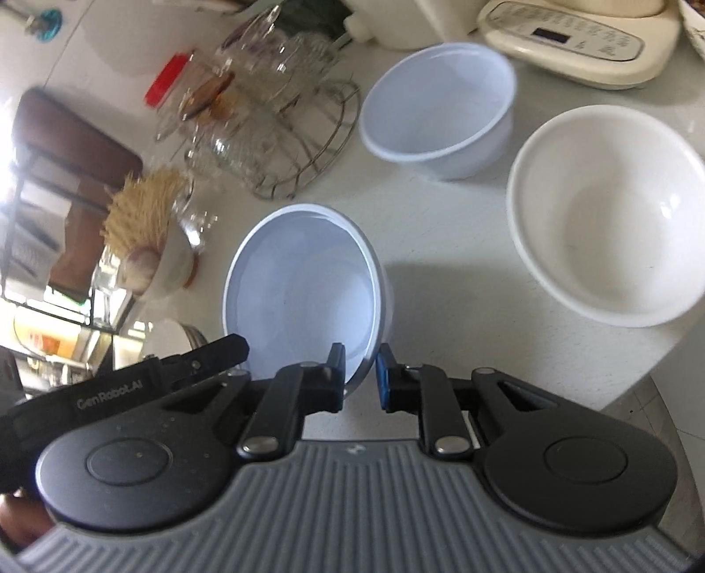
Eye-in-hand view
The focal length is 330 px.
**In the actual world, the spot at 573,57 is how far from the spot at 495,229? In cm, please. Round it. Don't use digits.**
fourteen centimetres

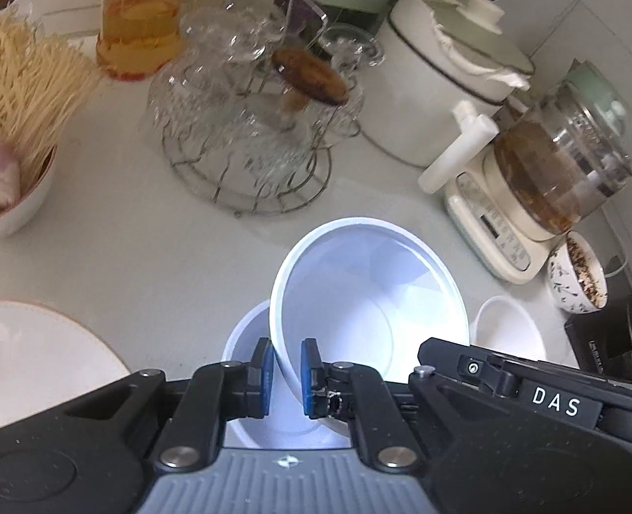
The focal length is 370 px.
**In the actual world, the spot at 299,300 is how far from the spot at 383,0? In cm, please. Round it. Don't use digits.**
thirty-eight centimetres

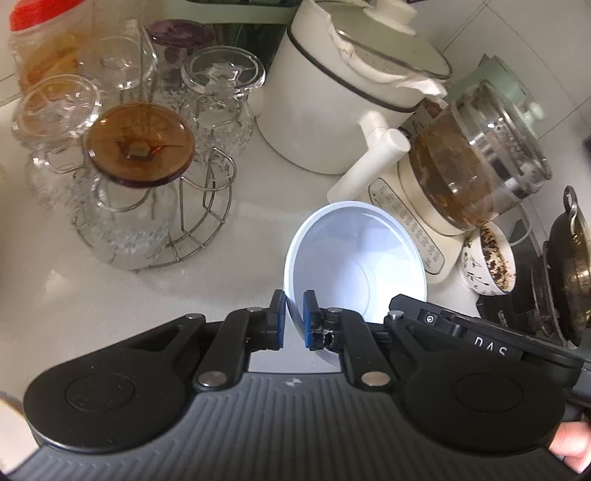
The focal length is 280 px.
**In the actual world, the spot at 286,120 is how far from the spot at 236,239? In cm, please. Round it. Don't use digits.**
fourteen centimetres

